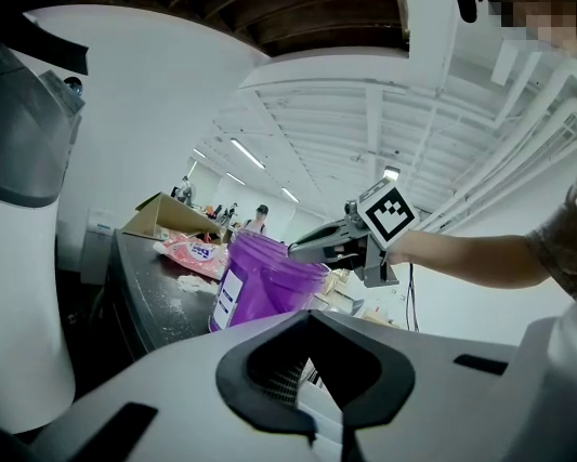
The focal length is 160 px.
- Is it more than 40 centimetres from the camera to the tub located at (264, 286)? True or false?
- False
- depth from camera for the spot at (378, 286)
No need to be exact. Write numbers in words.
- Twenty-four centimetres
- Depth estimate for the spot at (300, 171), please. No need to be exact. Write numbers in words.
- Three hundred ninety centimetres
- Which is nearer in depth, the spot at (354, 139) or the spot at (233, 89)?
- The spot at (233, 89)
